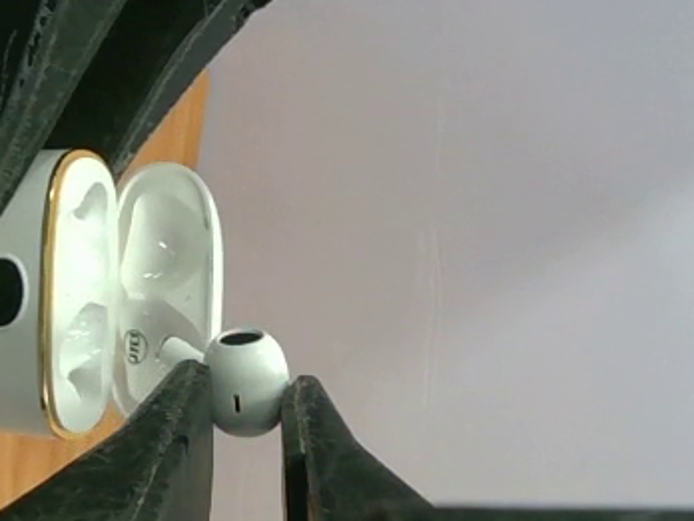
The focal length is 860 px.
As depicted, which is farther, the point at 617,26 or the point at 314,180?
the point at 314,180

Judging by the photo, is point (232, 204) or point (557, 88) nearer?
point (557, 88)

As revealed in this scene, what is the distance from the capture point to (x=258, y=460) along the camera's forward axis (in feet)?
2.30

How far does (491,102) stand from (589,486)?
31.9 centimetres

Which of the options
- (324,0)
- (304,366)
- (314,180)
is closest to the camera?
(304,366)

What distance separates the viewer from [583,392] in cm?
63.3

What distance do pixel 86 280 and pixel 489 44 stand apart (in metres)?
0.65

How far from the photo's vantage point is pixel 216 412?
14.1 centimetres

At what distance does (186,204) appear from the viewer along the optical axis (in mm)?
168

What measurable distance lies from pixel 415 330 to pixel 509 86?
0.22 m

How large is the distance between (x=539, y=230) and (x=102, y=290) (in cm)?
55.9

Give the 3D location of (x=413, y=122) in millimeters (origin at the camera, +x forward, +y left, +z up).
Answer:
(752, -56, 119)

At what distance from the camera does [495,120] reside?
72.6cm

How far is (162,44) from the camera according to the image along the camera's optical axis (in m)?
0.17

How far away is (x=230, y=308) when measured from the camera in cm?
75.5

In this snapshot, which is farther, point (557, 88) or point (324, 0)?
point (324, 0)

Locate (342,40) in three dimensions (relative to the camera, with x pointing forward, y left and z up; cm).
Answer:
(80.6, 0.7, 20.4)

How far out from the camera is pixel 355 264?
0.73 m

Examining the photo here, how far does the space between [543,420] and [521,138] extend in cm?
22.9

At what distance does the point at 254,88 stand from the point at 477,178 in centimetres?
24.7

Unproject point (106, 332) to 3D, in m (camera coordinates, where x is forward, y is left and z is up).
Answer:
(0.160, 0.046, -0.014)

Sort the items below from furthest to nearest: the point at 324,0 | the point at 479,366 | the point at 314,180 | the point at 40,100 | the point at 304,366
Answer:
1. the point at 324,0
2. the point at 314,180
3. the point at 304,366
4. the point at 479,366
5. the point at 40,100

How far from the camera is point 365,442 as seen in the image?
67.5 centimetres
